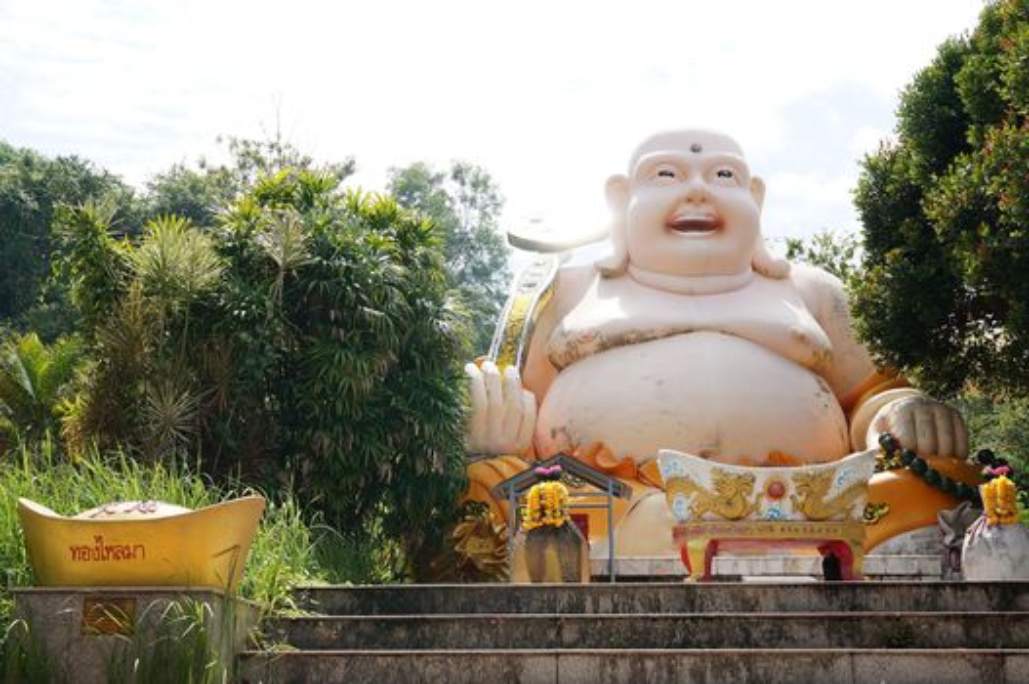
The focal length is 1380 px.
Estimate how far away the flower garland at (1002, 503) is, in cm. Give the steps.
Edges: (999, 474), (999, 525)
Actual size ≈ 32.7 cm
Size in pixels = 525 - 474 = 51 px
Distance from the camera = focal length * actual size / size in pixels = 1380 * 32.7 / 51 = 884.8 cm
